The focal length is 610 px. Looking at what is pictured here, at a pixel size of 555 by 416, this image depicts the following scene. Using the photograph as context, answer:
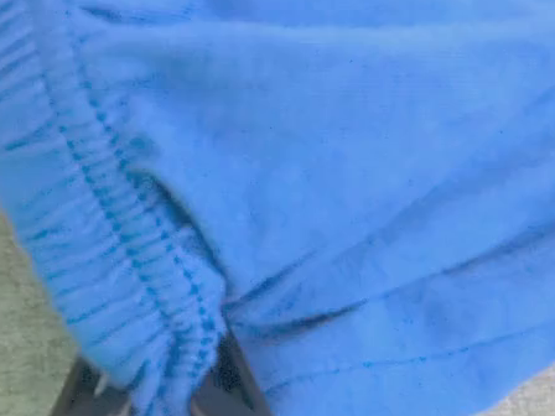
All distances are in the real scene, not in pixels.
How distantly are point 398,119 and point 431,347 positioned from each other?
1.92 inches

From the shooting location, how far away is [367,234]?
13.3cm

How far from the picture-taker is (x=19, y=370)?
10.9 centimetres

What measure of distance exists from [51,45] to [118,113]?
1.7 centimetres

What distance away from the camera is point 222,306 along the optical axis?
4.45 inches

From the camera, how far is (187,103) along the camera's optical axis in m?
0.114

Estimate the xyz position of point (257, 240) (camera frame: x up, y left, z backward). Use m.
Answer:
(-0.006, 0.004, -0.117)

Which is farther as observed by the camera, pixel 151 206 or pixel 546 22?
pixel 546 22

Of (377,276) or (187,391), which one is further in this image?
(377,276)

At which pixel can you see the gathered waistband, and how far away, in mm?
[81, 175], 101 mm

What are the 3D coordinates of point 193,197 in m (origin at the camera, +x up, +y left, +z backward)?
(0.002, 0.015, -0.110)

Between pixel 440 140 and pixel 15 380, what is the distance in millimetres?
100

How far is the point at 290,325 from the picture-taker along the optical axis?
0.412 feet

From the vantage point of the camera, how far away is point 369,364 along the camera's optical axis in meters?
0.129

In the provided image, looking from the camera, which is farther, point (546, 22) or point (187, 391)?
point (546, 22)

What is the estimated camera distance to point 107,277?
9.8 cm

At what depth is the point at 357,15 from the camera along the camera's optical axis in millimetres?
138
